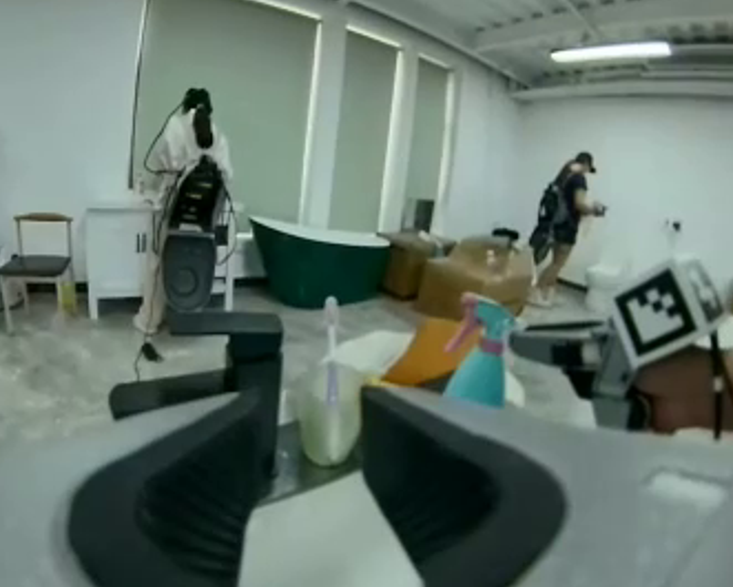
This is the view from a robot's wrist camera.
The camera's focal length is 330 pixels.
Q: Can you tell how far the bottle at [475, 357] is from the camera? Measure in meters. Format: JSON
A: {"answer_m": 0.43}
Q: what's the real distance the bottle at [475, 357] to the spot at pixel [428, 147]
Measure in meters. Format: JSON
A: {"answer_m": 3.68}
Q: Where along the depth axis is the spot at pixel [463, 377], counting from the camera? Measure in meters. Format: JSON
A: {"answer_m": 0.43}
Q: Estimate the camera's range to the spot at pixel [178, 38]. Measure in meters. Format: JSON
A: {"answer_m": 1.78}
Q: In terms of distance to the camera, which is greater: the spot at pixel [368, 3] or the spot at pixel [71, 162]? Format: JSON
A: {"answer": "spot at pixel [368, 3]"}
Q: Is the distance from the camera to the spot at pixel [328, 202] smaller than the distance from the camera to the spot at pixel [428, 147]? Format: JSON
A: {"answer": true}
Q: I'm wondering how far the spot at pixel [71, 162] is from the spot at pixel [178, 38]. Measure in meters. Format: JSON
A: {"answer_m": 1.26}
